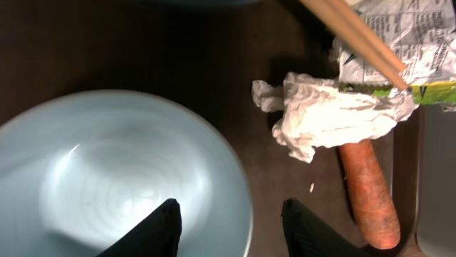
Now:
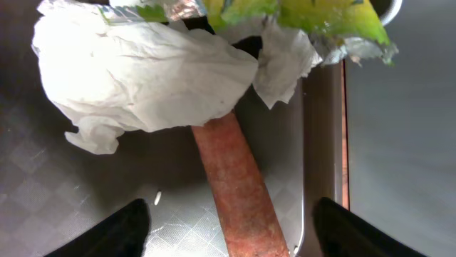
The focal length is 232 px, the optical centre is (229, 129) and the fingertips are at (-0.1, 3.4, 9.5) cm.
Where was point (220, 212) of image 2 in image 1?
[359, 195]
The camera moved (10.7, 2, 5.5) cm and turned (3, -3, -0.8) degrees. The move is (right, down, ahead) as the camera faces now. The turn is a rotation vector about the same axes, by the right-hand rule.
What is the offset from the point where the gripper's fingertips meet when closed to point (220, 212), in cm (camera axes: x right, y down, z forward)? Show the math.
In image 1: (359, 195)
Lens distortion: small
Corrected for the turn = (359, 195) rotated by (-3, 3, 0.8) degrees = (377, 213)
Shift in x = 377 − 220 = 157 px
Pixels from centre = 377 − 229 = 148 px
Depth = (focal length × move right − pixels from centre × move ahead) ÷ shift = (232 × 10.7 − 148 × 5.5) ÷ 157 = (2482.4 − 814) ÷ 157 = 1668.4 ÷ 157 = 10.6 cm
Right of the camera = (x − centre x) × depth ÷ focal length = (220 − 229) × 10.6 ÷ 232 = -0.4 cm
Down from the camera = (y − centre y) × depth ÷ focal length = (212 − 129) × 10.6 ÷ 232 = 3.8 cm
Offset = (right, down, depth) − fingertips = (-0.4, 3.8, 10.6) − (-0.1, 3.4, 9.5) = (-0.3, 0.4, 1.1) cm
Between the fingers? maybe
